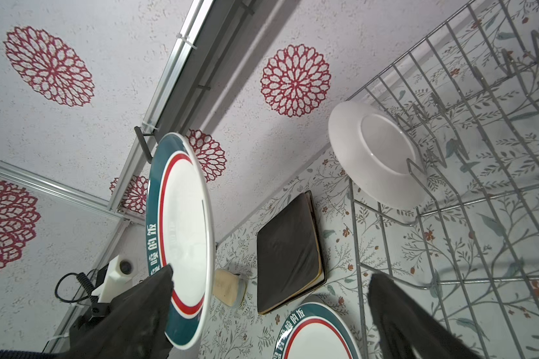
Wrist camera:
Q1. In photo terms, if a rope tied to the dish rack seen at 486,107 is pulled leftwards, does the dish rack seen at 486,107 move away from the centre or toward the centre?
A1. toward the centre

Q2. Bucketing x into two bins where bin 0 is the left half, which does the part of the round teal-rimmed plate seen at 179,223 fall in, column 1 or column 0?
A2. column 0

